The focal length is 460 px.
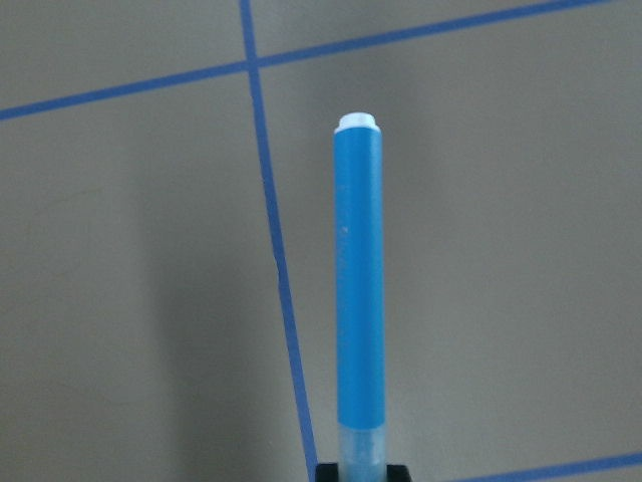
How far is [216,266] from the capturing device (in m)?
0.416

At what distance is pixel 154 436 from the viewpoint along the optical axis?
16.15 inches

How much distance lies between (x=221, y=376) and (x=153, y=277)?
4.22 inches

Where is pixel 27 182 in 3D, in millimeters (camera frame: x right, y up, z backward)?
(-275, 53, -432)

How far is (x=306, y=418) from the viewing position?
1.301 feet

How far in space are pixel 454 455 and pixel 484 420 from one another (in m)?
0.039

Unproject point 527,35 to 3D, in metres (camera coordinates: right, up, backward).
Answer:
(0.180, 0.178, -0.404)

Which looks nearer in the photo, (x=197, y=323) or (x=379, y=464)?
(x=379, y=464)

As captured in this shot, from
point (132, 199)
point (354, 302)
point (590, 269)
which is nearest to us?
point (354, 302)

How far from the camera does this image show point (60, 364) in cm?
42.0

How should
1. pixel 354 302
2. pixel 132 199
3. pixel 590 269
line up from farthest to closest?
pixel 132 199
pixel 590 269
pixel 354 302

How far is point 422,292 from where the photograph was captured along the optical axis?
1.318 feet

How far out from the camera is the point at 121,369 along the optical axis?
41.5 centimetres

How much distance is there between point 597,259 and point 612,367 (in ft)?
0.297

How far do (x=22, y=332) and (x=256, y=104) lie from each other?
11.77 inches

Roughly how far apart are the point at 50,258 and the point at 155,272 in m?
0.101

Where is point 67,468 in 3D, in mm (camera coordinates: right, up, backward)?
(-227, -205, -413)

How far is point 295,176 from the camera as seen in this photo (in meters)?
0.415

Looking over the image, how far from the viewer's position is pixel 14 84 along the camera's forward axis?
1.438 feet

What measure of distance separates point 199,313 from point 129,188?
132 mm

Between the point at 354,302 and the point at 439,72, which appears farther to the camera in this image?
the point at 439,72

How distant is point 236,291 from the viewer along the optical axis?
413 mm

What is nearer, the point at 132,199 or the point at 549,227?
the point at 549,227
